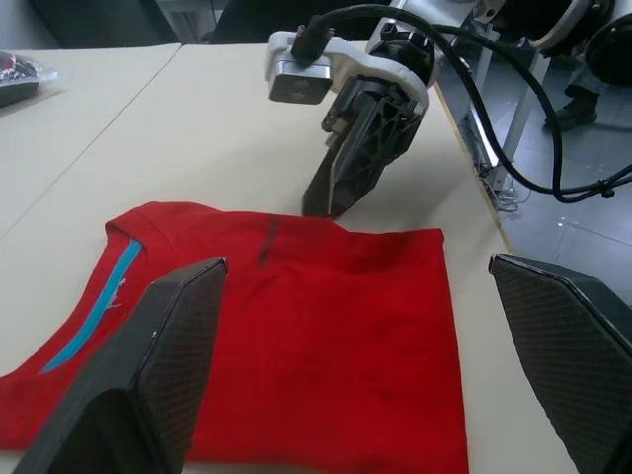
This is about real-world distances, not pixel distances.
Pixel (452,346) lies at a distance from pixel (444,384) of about 25 millimeters.
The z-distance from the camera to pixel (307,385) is 202 millimeters.
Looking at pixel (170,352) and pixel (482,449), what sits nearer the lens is pixel (170,352).
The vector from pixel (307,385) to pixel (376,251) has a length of 107 millimeters.
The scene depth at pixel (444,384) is 203 millimeters.
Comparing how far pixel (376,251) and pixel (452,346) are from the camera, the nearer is pixel (452,346).
